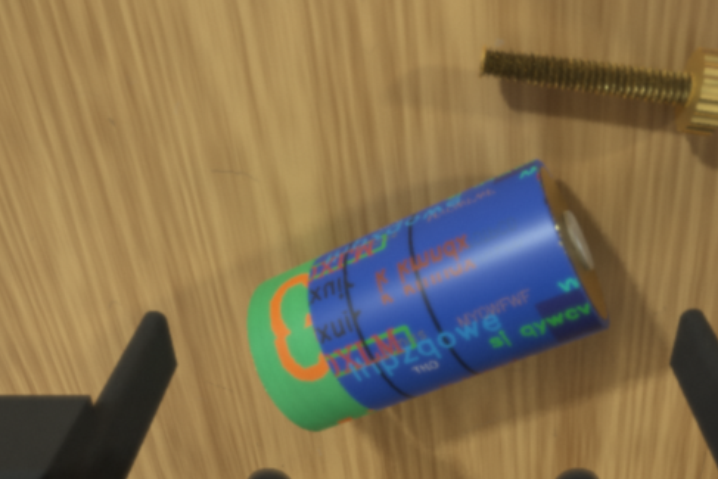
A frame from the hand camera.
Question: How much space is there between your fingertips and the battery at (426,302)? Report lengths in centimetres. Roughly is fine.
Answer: Roughly 1 cm.

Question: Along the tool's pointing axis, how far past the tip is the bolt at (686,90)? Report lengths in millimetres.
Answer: Still 16 mm.

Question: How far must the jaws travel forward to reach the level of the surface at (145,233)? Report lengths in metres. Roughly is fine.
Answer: About 0.04 m, forward only.

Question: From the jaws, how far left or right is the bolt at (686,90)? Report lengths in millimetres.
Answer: 44 mm right, roughly.

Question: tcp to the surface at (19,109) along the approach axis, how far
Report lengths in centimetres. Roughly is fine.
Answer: Roughly 4 cm.

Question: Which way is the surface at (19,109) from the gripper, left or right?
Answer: The answer is left.

